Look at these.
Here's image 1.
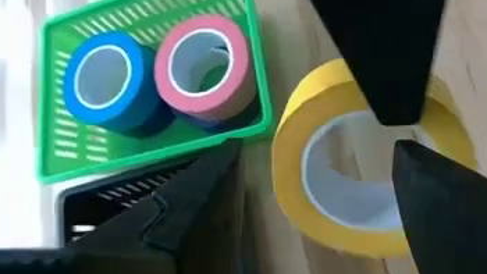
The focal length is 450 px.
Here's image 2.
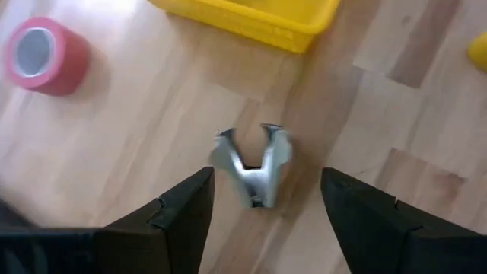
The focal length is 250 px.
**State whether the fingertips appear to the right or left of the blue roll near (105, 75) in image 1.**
right

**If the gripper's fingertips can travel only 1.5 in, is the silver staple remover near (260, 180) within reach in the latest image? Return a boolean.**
false

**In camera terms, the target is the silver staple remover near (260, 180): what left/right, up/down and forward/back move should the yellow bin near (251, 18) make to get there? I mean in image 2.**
0.3 in to the right, 3.8 in down and 1.1 in forward

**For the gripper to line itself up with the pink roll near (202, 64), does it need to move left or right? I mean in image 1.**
left

